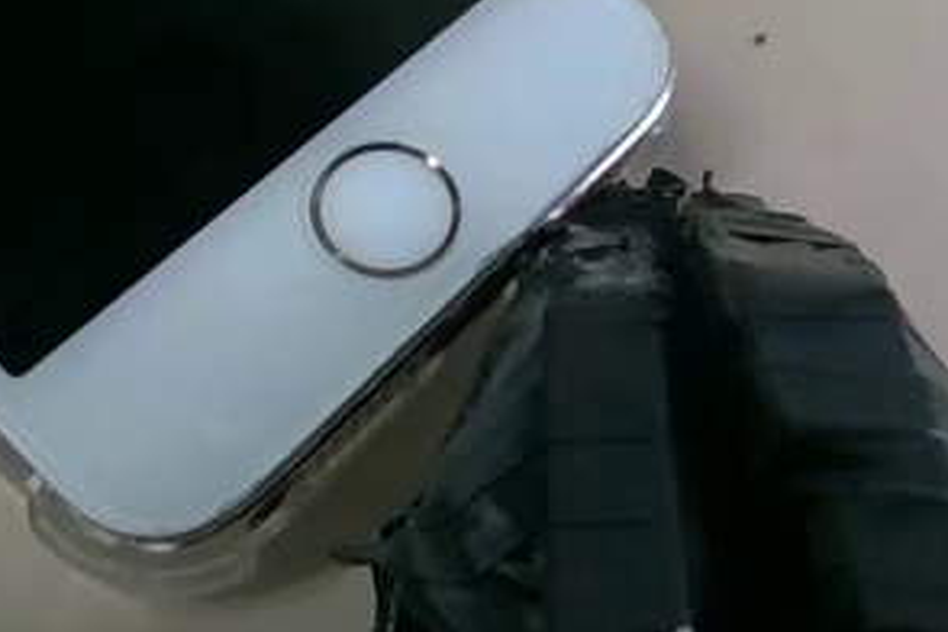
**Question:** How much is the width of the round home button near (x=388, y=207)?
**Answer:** 0.011 m.

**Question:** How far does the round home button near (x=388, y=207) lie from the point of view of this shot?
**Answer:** 0.095 m.

